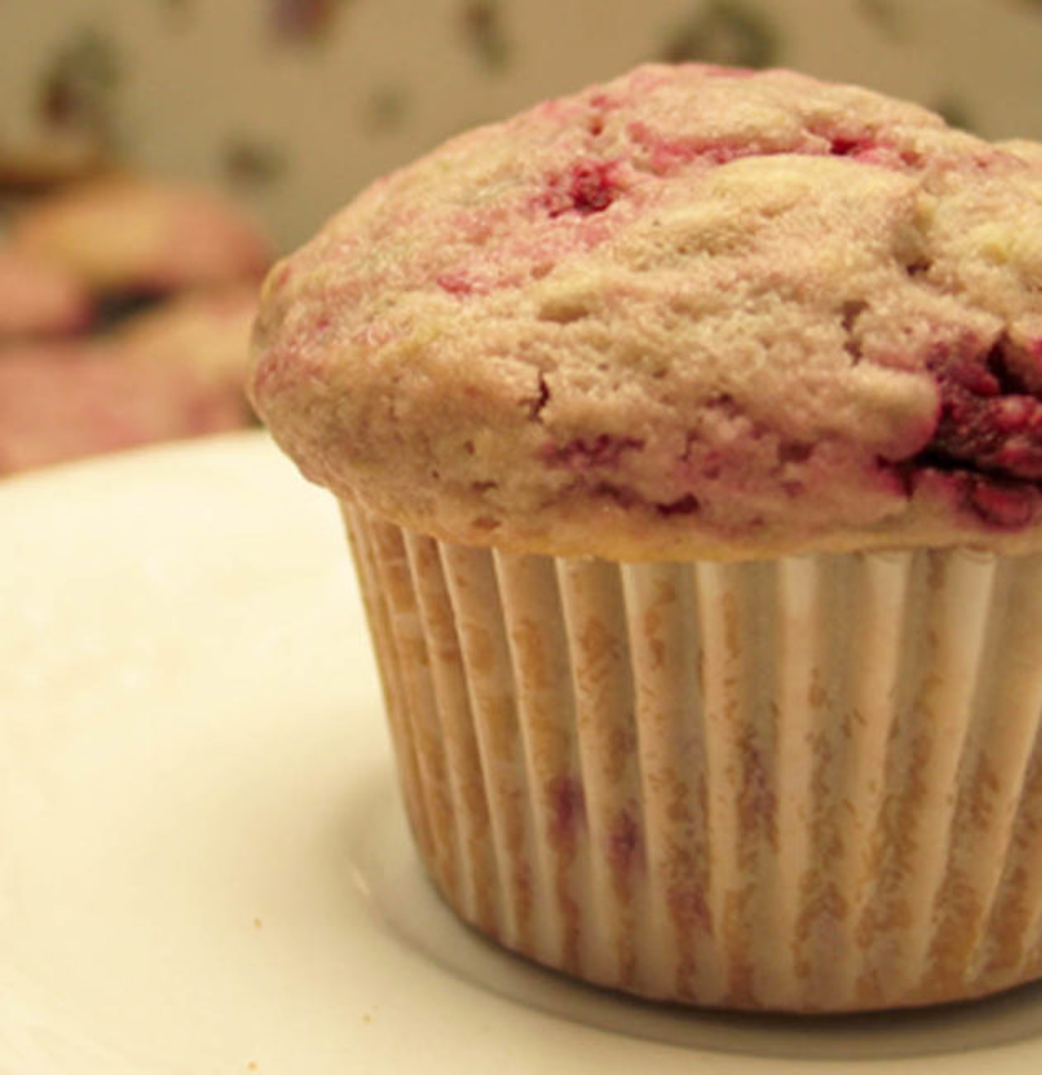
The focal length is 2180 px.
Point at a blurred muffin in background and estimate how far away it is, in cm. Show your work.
Pixel: (141, 237)
Opposite edges: (15, 224), (270, 247)
Size in the image = sqrt((270 - 15)^2 + (247 - 224)^2) = 256 px
Physical size: about 6.5 cm
Distance from the camera = focal length * physical size / size in the image = 2180 * 6.5 / 256 = 55.4 cm
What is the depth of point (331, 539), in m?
0.318
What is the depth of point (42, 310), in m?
0.538
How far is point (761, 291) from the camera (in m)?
0.195
